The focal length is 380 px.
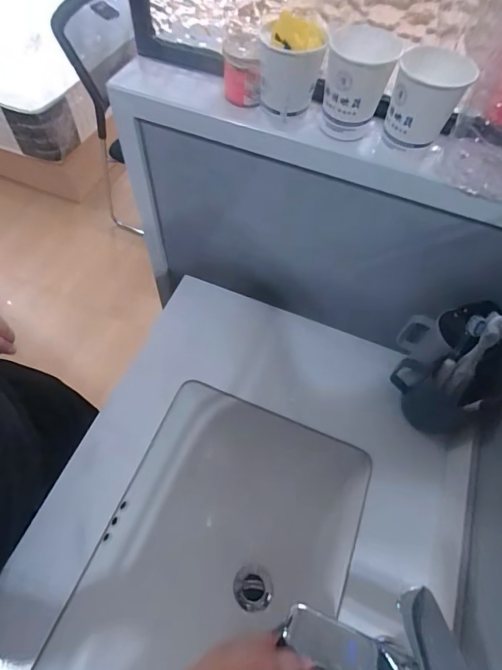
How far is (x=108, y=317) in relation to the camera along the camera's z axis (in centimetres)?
164.6

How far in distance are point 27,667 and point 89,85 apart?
1436mm

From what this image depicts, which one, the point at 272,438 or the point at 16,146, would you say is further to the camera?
the point at 16,146

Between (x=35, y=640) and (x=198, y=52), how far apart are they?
74.5 centimetres

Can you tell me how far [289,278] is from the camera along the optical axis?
2.233ft

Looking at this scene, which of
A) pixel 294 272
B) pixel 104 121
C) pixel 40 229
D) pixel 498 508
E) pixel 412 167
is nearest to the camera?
pixel 412 167

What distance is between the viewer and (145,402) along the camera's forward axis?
1.880 ft

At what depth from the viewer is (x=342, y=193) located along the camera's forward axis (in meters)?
0.481

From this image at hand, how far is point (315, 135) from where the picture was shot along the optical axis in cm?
43.5

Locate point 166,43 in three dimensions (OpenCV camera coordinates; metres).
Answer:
(-0.111, -0.382, 0.481)

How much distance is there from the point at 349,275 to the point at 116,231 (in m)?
1.566

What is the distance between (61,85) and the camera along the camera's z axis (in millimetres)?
1342

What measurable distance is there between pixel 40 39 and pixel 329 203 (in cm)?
166.7

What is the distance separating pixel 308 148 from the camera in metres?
0.441

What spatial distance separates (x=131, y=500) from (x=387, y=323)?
49.3cm

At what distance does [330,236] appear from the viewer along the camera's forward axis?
0.568 m

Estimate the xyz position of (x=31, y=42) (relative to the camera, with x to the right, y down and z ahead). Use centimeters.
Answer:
(-88.1, -117.8, 145.9)

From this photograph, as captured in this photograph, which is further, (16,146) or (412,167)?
(16,146)

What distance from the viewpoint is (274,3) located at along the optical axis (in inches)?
15.79

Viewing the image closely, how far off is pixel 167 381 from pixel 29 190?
1.801m

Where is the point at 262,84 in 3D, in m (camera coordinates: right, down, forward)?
(0.013, -0.278, 0.412)

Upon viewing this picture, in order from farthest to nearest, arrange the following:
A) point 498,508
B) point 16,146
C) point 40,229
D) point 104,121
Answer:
point 40,229 → point 16,146 → point 104,121 → point 498,508

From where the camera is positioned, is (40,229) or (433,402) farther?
(40,229)
